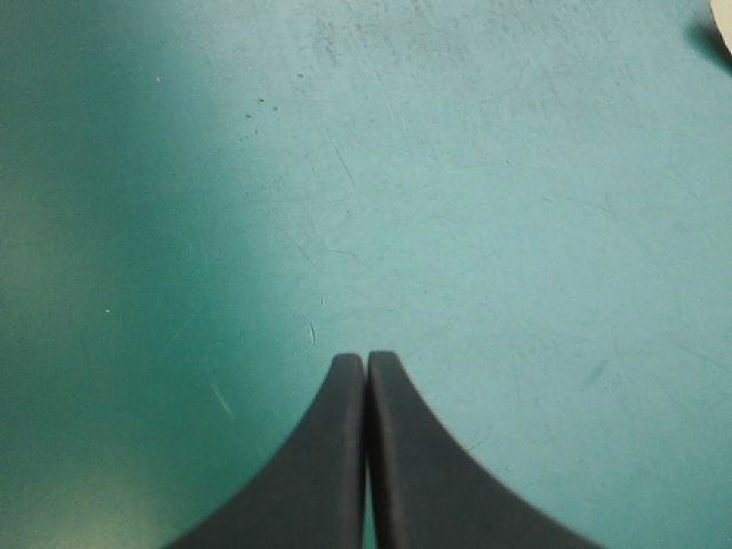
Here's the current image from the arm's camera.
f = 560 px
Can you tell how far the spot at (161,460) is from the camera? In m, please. 0.271
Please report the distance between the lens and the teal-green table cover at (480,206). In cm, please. 31.9
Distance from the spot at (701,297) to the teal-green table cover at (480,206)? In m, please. 0.123
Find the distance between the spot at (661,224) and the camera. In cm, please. 31.5
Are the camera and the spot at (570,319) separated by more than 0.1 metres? yes
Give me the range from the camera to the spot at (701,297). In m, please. 0.300
